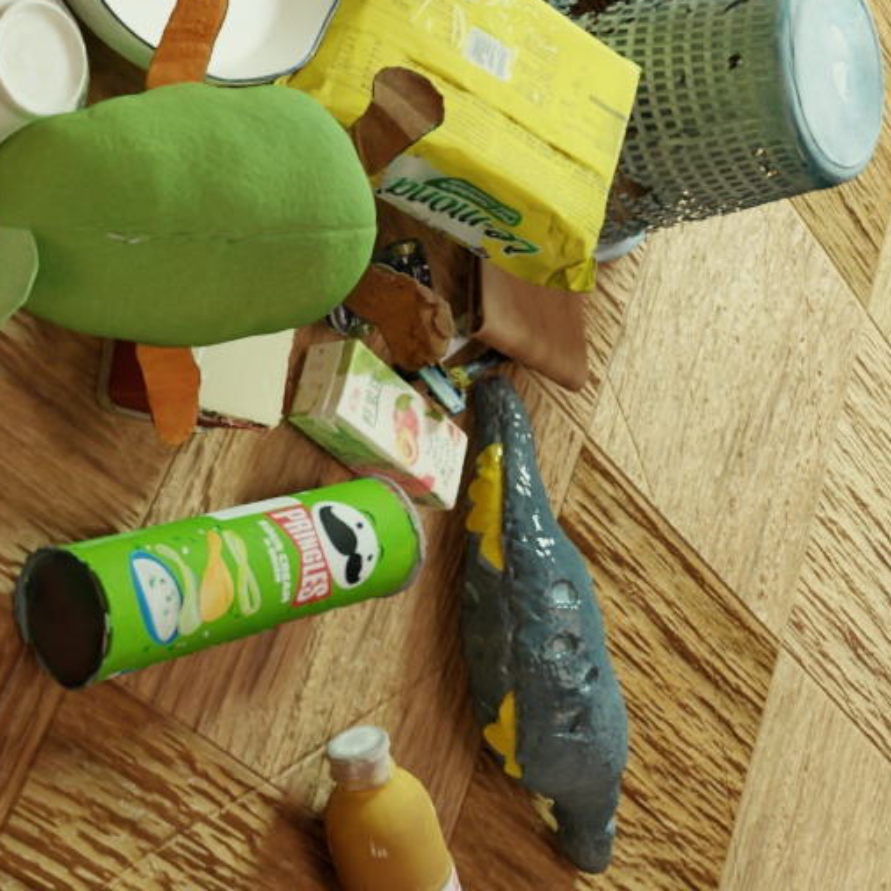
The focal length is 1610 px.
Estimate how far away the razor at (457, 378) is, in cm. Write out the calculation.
Edge pixels: (499, 352), (446, 414)
Real size across the view ≈ 5.1 cm
Size in pixels = sqrt((499 - 446)^2 + (414 - 352)^2) = 82 px
Depth = focal length * real size / size in pixels = 1610 * 5.1 / 82 = 100.1 cm
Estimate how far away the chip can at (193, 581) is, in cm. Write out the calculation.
Edge pixels: (17, 628), (417, 509)
Real size across the view ≈ 22.0 cm
Size in pixels = sqrt((417 - 17)^2 + (628 - 509)^2) = 417 px
Depth = focal length * real size / size in pixels = 1610 * 22.0 / 417 = 84.9 cm
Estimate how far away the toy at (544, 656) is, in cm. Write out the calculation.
Edge pixels: (474, 386), (597, 874)
Real size across the view ≈ 32.3 cm
Size in pixels = sqrt((597 - 474)^2 + (874 - 386)^2) = 503 px
Depth = focal length * real size / size in pixels = 1610 * 32.3 / 503 = 103.4 cm
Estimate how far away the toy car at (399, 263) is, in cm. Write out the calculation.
Edge pixels: (326, 325), (425, 252)
Real size across the view ≈ 7.4 cm
Size in pixels = sqrt((425 - 326)^2 + (325 - 252)^2) = 123 px
Depth = focal length * real size / size in pixels = 1610 * 7.4 / 123 = 96.9 cm
